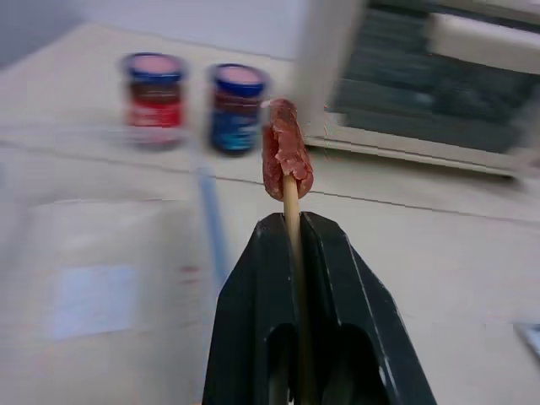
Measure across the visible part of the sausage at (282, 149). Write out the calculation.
Real size: about 1.7 cm
Endpoints: (262, 153), (304, 145)
Size in the image = sqrt((304 - 262)^2 + (153 - 145)^2) = 43 px
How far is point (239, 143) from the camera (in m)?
0.339
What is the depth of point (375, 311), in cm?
6.2
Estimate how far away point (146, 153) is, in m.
0.313
